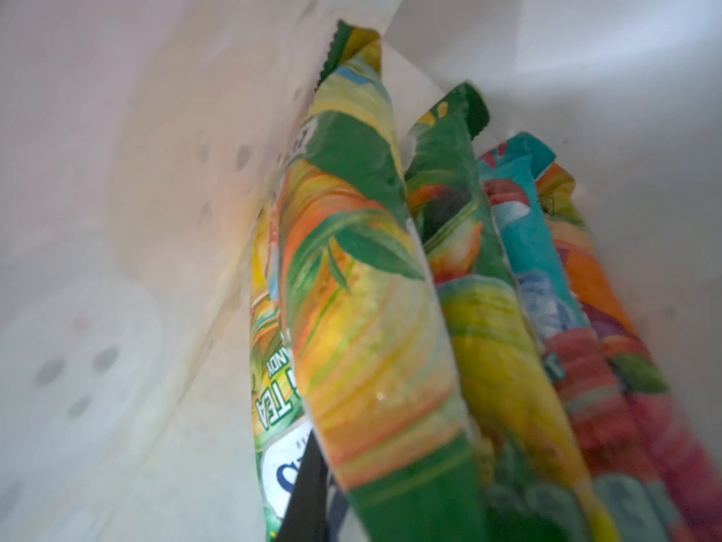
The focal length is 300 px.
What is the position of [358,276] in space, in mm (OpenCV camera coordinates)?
(-1, 1, 63)

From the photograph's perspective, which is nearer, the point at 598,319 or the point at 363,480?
the point at 363,480

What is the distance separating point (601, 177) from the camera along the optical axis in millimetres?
136

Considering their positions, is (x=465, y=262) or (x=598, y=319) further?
(x=598, y=319)

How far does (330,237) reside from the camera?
0.065 meters

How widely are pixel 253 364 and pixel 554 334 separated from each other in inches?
3.95

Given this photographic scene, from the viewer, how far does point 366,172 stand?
7.4 centimetres

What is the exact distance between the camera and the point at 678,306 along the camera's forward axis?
11.9 centimetres

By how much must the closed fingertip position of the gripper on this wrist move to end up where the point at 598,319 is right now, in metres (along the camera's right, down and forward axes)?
(0.091, -0.035, 0.018)

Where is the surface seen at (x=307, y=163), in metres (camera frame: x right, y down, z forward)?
(-0.013, -0.025, 0.073)

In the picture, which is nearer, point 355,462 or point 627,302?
point 355,462

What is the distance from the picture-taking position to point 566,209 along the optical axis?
5.48 inches

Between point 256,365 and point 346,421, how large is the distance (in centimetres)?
6.5

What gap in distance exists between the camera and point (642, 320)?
4.95 inches

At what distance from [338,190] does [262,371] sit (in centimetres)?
7.2

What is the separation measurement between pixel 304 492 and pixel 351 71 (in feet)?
0.343

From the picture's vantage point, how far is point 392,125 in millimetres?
92

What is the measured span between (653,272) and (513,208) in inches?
2.14

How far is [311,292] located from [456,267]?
42 mm

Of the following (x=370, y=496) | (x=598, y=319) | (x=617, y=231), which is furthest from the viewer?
(x=617, y=231)

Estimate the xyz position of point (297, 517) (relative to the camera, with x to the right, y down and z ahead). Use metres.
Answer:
(-0.013, 0.047, 0.061)

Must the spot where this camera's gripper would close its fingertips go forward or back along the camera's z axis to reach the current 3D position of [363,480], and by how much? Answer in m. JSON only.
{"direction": "back", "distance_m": 0.040}

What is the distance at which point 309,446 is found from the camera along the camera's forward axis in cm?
7.8

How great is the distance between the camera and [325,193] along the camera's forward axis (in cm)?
6.9

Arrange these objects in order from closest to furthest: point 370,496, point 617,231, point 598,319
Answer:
point 370,496, point 598,319, point 617,231

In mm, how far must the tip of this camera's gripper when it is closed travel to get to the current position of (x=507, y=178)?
117
